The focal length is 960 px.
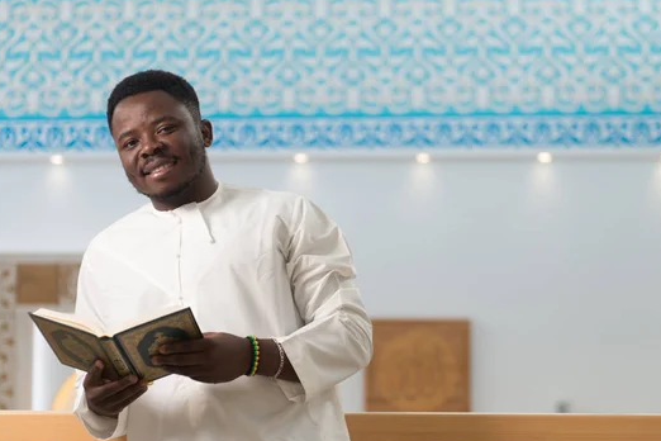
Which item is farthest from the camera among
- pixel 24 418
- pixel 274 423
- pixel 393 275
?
pixel 393 275

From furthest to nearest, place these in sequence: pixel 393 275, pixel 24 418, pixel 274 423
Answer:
pixel 393 275, pixel 24 418, pixel 274 423

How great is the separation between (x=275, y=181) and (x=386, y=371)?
3.93ft

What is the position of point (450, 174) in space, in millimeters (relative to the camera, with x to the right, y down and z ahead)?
(656, -254, 5255)

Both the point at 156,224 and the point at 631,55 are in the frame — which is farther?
the point at 631,55

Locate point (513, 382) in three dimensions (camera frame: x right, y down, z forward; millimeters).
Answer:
(975, 861, 5103)

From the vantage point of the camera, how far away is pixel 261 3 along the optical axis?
540cm

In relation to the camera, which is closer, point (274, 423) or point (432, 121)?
point (274, 423)

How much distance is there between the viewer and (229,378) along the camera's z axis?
1521 millimetres

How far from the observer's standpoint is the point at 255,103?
211 inches

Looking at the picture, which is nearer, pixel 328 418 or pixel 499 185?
pixel 328 418

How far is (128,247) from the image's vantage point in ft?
5.80

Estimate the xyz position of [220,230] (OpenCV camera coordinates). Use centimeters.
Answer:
(-20, 2, 175)

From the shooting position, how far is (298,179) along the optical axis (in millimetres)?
5286

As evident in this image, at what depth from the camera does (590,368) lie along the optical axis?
5.08 m

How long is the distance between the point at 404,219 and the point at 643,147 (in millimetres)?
1364

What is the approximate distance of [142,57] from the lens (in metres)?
5.39

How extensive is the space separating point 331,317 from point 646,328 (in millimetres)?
3865

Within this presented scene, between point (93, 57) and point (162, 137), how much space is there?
392cm

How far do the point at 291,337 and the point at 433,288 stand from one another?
3643 millimetres

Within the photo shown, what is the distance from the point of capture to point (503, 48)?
5.30 metres

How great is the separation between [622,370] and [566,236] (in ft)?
2.51

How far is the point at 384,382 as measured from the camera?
5123 mm
